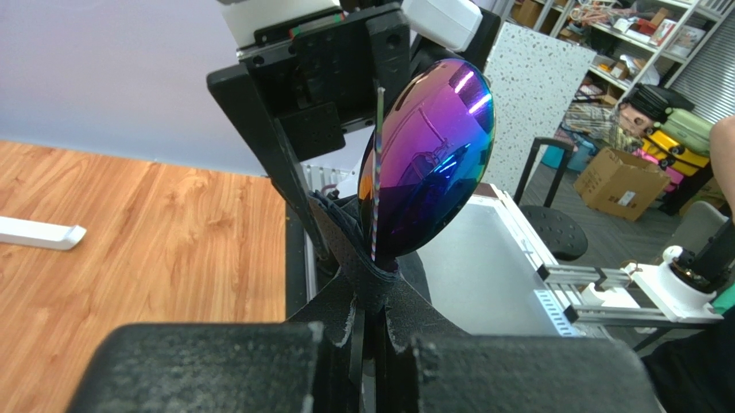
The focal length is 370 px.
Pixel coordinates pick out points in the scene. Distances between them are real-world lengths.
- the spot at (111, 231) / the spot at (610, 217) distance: 349.0 cm
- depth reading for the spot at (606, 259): 253.5 cm
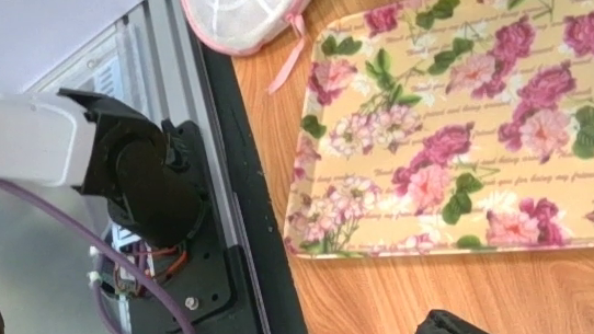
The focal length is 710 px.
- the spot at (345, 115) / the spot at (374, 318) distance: 17.0 cm
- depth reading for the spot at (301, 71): 62.8 cm
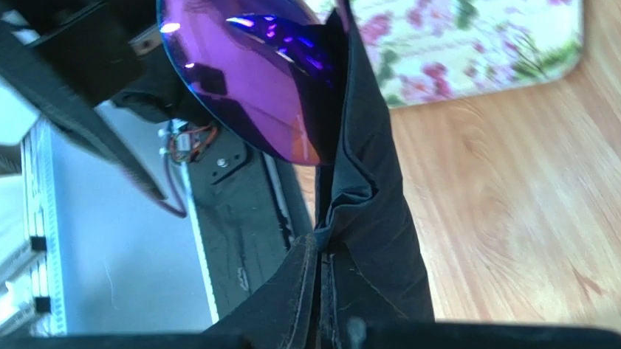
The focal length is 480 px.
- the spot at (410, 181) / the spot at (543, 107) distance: 12.2 cm
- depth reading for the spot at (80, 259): 75.6 cm
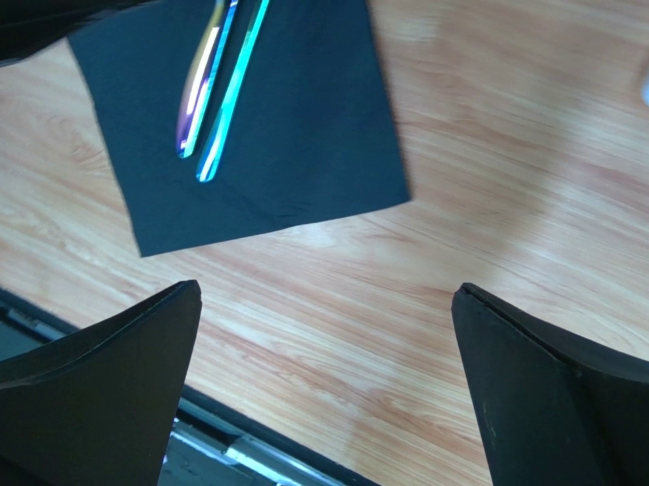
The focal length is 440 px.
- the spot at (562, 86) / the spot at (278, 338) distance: 22.9 cm
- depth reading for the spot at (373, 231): 26.0 cm
